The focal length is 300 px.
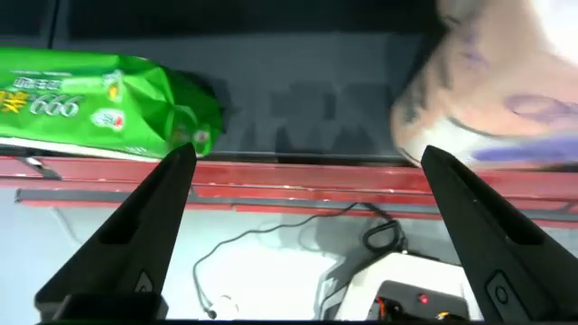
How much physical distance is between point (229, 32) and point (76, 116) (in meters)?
0.178

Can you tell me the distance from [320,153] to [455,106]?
0.139 m

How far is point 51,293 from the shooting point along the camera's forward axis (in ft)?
0.213

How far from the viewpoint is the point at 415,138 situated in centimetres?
23.6

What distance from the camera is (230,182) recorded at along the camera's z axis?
313mm

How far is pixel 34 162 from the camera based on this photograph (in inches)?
12.35

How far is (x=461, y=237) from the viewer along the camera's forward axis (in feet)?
0.325

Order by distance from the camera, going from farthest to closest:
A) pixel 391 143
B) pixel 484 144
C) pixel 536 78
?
1. pixel 391 143
2. pixel 484 144
3. pixel 536 78

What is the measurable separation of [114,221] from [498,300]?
0.353 feet

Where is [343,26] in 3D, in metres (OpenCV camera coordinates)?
(0.056, -0.146, 0.310)

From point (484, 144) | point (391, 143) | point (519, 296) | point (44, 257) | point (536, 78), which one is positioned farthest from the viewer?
point (44, 257)

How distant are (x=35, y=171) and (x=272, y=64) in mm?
286

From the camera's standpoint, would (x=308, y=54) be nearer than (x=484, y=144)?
No

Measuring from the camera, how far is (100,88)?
212 mm

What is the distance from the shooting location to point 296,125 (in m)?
0.297

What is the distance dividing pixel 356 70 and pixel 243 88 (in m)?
0.117

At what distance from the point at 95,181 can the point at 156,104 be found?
19.2 centimetres

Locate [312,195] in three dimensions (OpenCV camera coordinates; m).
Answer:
(0.024, 0.031, 0.316)

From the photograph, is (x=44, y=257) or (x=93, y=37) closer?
(x=93, y=37)

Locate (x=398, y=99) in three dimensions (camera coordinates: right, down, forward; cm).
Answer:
(10.8, -6.6, 29.6)

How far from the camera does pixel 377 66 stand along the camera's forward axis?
0.302 meters

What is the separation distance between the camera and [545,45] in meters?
0.108

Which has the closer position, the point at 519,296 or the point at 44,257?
the point at 519,296
